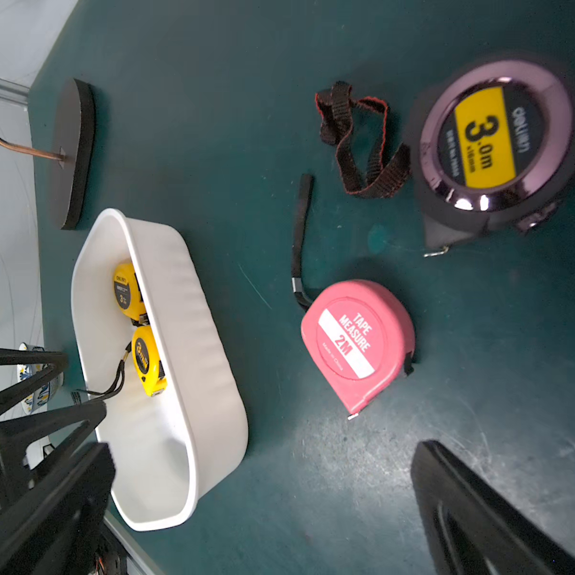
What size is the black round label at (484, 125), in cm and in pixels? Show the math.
Real size ~ 3.6 cm
Edges: (469, 95), (512, 180)
Size in the image = sqrt((512 - 469)**2 + (180 - 95)**2) = 95 px
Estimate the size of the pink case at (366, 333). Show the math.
Real size ~ 5.7 cm
Edges: (318, 367), (404, 307)
Size in the image = sqrt((404 - 318)**2 + (367 - 307)**2) = 105 px
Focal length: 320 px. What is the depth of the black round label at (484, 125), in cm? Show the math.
Depth = focal length * real size / size in the image = 320 * 3.6 / 95 = 12.1 cm
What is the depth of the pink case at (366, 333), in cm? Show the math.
Depth = focal length * real size / size in the image = 320 * 5.7 / 105 = 17.4 cm
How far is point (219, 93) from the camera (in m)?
0.280
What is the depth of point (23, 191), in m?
0.708
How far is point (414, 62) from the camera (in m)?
0.173
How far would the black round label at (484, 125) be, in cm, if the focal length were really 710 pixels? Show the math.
Depth = focal length * real size / size in the image = 710 * 3.6 / 95 = 26.9 cm
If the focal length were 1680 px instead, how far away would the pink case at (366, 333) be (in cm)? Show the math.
Depth = focal length * real size / size in the image = 1680 * 5.7 / 105 = 91.2 cm
